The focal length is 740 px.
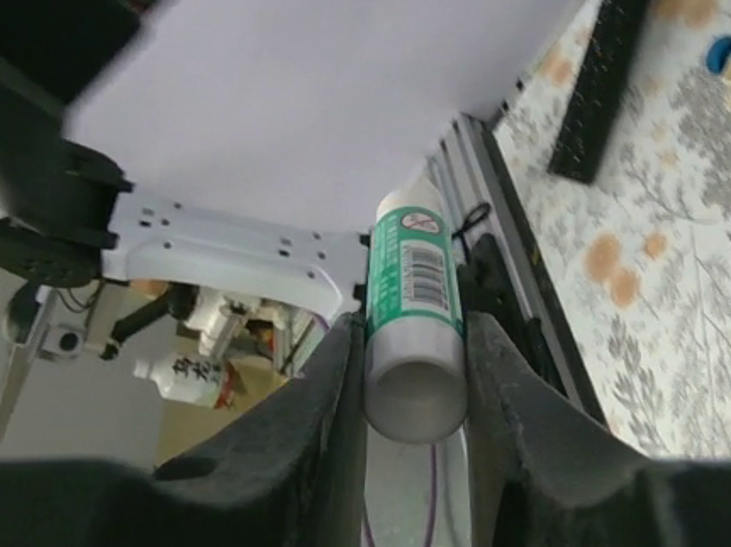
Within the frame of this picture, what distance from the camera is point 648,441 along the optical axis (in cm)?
47.0

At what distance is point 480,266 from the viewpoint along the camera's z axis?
70.5cm

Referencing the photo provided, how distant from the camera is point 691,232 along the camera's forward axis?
0.482m

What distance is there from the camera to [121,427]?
2518 mm

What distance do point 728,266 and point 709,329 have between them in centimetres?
4.1

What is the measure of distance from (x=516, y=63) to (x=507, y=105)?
0.060 m

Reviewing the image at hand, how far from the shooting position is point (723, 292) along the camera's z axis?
44.4 centimetres

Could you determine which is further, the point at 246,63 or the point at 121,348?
the point at 121,348

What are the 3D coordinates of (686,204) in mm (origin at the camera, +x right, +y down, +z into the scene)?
(224, -48, 493)

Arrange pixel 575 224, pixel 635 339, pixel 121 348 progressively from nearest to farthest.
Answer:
pixel 635 339, pixel 575 224, pixel 121 348

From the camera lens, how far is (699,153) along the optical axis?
1.615 feet

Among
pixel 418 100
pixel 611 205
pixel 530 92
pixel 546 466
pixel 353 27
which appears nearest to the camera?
pixel 546 466

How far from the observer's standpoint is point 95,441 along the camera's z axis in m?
2.467

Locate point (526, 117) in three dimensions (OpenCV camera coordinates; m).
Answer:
(0.164, -0.158, 0.727)

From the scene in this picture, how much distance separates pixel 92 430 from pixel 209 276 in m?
2.119

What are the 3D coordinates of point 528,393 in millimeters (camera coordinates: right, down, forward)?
(22, 16, 96)

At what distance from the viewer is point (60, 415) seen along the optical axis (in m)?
2.438

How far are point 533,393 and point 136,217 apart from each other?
0.490m

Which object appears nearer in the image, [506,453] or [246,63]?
[506,453]

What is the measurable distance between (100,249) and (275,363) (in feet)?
2.535

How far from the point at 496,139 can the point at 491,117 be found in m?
0.073

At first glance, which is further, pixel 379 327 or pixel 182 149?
pixel 182 149

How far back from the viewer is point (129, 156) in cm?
87.9
